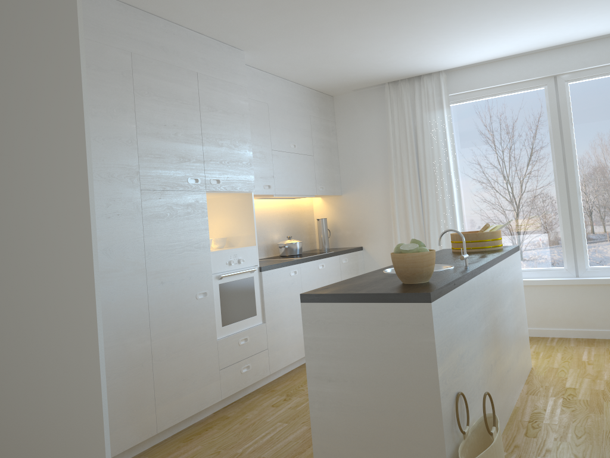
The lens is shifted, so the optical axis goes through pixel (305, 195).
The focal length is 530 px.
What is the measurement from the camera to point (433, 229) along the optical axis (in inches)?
214

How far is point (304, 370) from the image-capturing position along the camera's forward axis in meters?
4.57

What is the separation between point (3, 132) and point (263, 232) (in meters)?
3.46

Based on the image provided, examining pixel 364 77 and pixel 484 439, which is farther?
pixel 364 77

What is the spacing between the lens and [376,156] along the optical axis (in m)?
5.86

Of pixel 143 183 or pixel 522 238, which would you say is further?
pixel 522 238

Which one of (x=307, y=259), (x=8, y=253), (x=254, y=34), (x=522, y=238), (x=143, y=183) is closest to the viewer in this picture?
(x=8, y=253)

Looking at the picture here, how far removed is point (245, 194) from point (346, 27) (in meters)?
1.52

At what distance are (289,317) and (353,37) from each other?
237 centimetres

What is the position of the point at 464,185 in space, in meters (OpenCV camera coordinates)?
(1.66, -0.11, 5.47)

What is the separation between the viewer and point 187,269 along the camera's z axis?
348 centimetres

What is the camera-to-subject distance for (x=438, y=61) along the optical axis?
5.06 metres

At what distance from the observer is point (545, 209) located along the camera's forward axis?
5.09 meters

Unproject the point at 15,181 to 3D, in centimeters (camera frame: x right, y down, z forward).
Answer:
(-107, -5, 195)

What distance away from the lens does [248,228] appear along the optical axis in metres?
4.25

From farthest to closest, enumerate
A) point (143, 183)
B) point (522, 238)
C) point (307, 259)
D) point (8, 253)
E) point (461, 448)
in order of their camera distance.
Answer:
point (522, 238), point (307, 259), point (143, 183), point (461, 448), point (8, 253)

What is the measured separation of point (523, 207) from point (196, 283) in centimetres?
335

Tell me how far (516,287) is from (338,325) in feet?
6.95

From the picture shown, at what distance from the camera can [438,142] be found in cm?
543

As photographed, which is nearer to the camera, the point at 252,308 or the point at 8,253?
the point at 8,253

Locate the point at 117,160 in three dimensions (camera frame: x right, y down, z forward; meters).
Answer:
(-1.09, -0.21, 3.07)

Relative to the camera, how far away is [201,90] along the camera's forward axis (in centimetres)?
379

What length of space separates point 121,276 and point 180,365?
74 cm
